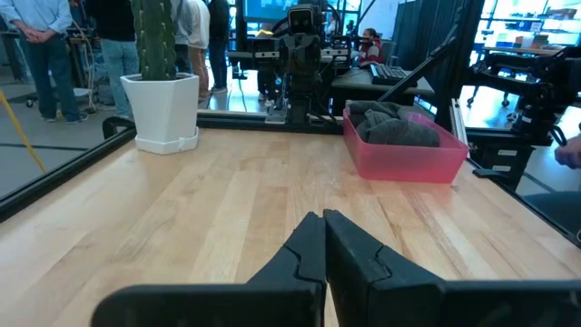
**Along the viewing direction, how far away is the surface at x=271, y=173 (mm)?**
534 mm

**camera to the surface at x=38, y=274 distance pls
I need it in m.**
0.294 m

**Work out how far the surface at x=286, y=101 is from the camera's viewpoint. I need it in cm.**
72.7 cm

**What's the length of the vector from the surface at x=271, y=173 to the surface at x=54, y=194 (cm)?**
33.5 cm

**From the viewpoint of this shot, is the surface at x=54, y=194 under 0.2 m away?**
No

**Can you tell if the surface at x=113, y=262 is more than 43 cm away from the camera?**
No

